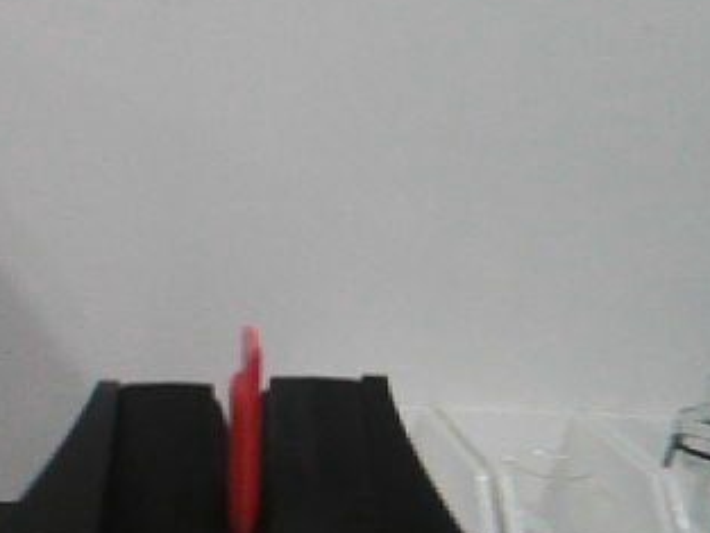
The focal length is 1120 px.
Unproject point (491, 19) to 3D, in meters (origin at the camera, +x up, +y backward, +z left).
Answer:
(0.253, -1.150, -0.139)

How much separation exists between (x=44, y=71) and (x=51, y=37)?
1.35 inches

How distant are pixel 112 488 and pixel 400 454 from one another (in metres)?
0.03

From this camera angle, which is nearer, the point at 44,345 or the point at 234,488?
the point at 234,488

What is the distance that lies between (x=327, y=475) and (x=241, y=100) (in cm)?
103.8

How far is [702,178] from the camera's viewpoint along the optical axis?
123.3cm

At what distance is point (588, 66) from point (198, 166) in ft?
1.37

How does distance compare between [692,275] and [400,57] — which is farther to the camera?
[692,275]

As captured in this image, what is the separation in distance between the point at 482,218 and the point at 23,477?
54.7 cm

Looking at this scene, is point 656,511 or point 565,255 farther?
point 565,255

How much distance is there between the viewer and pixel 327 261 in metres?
1.17

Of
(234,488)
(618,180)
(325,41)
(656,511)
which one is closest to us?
(234,488)

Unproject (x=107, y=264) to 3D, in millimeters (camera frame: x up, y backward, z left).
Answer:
(1, -1125, 251)

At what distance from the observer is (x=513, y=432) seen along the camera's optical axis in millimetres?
1227

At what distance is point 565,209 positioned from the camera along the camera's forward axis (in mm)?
1211

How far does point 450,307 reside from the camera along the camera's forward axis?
1.21m

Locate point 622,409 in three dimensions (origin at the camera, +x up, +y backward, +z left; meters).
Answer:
(-0.152, -1.272, -0.286)

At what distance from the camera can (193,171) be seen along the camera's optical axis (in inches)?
44.15

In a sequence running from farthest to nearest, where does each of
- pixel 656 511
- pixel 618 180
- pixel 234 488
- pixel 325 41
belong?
pixel 618 180 → pixel 325 41 → pixel 656 511 → pixel 234 488

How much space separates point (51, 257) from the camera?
1.11m

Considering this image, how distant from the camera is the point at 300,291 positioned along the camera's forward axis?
46.15 inches

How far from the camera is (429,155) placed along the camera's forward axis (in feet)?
3.83

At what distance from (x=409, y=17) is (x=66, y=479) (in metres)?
1.07
